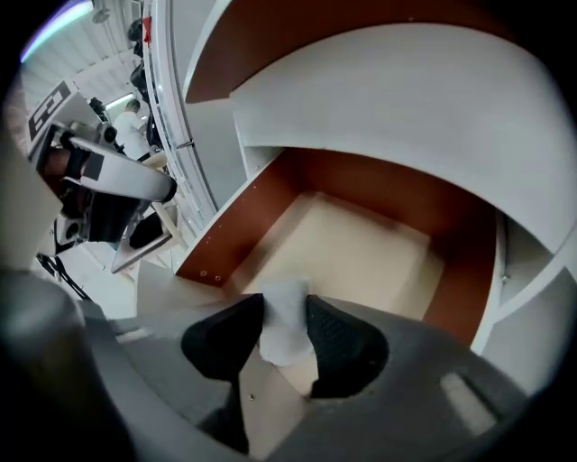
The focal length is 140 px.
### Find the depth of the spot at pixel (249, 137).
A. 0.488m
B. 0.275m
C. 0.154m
C.

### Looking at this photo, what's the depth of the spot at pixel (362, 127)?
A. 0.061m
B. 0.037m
A.

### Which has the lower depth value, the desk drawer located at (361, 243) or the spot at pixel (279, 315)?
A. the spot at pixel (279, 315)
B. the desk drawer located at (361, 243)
A.

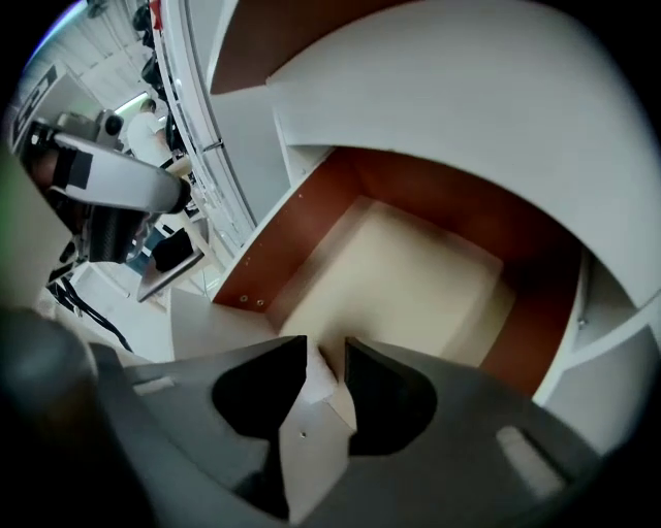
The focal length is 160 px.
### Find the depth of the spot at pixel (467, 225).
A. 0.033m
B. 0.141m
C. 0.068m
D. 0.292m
B.

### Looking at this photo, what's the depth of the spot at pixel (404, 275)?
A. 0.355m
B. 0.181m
B.

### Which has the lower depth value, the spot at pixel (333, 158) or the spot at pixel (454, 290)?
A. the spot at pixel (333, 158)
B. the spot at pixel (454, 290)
B.

